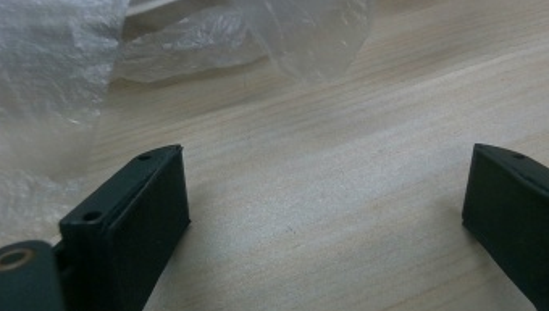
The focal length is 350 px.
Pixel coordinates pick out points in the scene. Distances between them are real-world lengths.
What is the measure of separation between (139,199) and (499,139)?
0.374 ft

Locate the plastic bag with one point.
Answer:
[55, 52]

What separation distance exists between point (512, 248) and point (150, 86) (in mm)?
123

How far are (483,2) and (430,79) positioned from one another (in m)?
0.053

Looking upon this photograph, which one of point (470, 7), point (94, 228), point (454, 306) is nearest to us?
point (94, 228)

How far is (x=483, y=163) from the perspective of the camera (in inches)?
3.17

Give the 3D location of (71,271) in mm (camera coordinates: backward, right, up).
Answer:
(-65, -35, -20)

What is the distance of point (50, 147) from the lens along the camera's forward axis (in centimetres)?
12.2

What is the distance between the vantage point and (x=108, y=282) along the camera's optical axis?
0.066 m

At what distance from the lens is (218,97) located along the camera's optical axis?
12.8 cm

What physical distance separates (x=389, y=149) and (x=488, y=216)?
0.135 ft

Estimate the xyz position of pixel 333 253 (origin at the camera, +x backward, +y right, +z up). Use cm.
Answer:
(-10.2, 1.7, -2.9)

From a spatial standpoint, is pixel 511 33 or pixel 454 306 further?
pixel 511 33

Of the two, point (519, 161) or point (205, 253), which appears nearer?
point (519, 161)

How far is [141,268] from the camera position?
0.074 m

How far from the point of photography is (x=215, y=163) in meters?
0.117

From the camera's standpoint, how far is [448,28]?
0.454 feet

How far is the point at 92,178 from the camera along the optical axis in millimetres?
117
